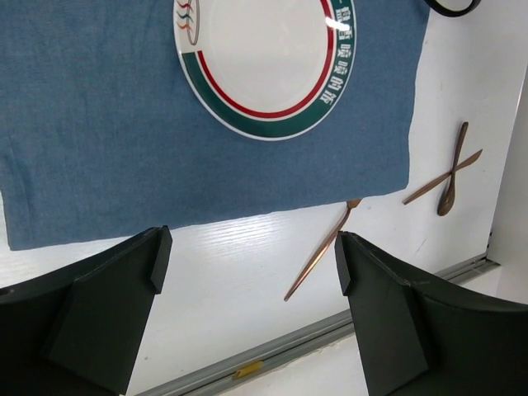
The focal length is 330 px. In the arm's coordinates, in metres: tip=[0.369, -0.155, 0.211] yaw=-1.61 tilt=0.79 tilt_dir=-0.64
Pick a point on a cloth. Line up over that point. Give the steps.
Cloth: at (112, 150)
Where the gripper would land: (159, 174)
Gap right in the image: about -0.039 m
Gap up in the image: about 0.024 m
Image right, in the arm's axes = (cos(yaw), sin(yaw)) = (cos(-1.61), sin(-1.61)) = (-0.039, -0.999)
Image up, in the arm's axes = (-sin(yaw), cos(yaw)) = (0.999, -0.039)
Move = gap right * image right + gap up * image up = -0.039 * (-0.039, -0.999) + 0.024 * (0.999, -0.039) = (0.025, 0.038) m
Target = tip + move = (0.369, -0.155) + (0.025, 0.038) = (0.394, -0.117) m
Distance to move = sqrt(0.025^2 + 0.038^2) = 0.045 m
Already lined up (within 0.02 m)? 0.045 >= 0.02, so no
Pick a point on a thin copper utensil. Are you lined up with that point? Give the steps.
Thin copper utensil: at (352, 204)
Where the gripper would land: (159, 174)
Gap right in the image: about 0.261 m
Gap up in the image: about -0.063 m
Image right, in the arm's axes = (cos(yaw), sin(yaw)) = (cos(-1.61), sin(-1.61)) = (-0.039, -0.999)
Image up, in the arm's axes = (-sin(yaw), cos(yaw)) = (0.999, -0.039)
Move = gap right * image right + gap up * image up = 0.261 * (-0.039, -0.999) + (-0.063) * (0.999, -0.039) = (-0.073, -0.258) m
Target = tip + move = (0.369, -0.155) + (-0.073, -0.258) = (0.296, -0.413) m
Distance to move = sqrt((-0.073)^2 + (-0.258)^2) = 0.268 m
Lined up (within 0.02 m)? 0.268 >= 0.02, so no
